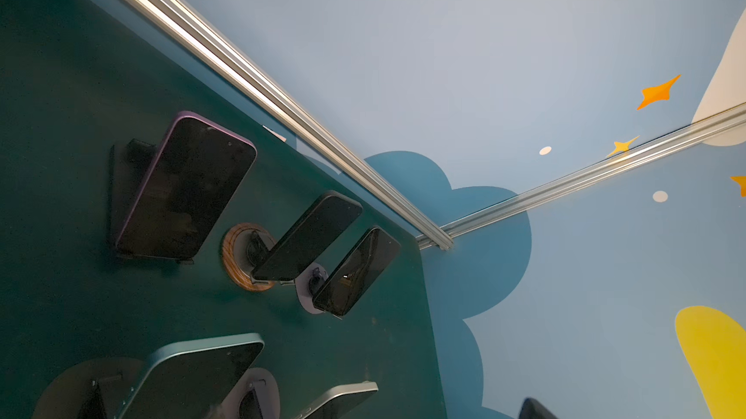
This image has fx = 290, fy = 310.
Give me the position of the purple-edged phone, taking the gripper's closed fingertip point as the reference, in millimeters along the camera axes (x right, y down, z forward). (-144, -122, 155)
